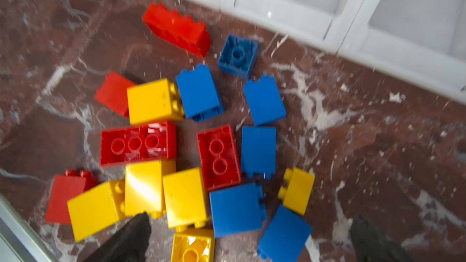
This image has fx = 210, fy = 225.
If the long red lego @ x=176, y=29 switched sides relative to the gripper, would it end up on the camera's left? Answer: no
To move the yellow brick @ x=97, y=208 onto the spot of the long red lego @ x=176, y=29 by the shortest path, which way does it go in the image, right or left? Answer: right
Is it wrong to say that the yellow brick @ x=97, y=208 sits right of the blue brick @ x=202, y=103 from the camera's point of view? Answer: yes
